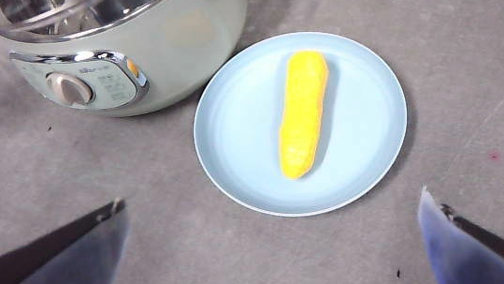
Is the plate at x=239, y=107 within 4 centimetres of the gripper's line of approach? No
gripper to the yellow corn at x=306, y=68: go left or go right? Right
Tell me how far the end effector's fingertips are from the round knob at x=69, y=88. 30.3 centimetres
What's the camera's distance to the plate at x=239, y=107? 42.9 centimetres
find the forward offset of the yellow corn at x=306, y=68 from the fingertips along the gripper's axis 27.4 centimetres
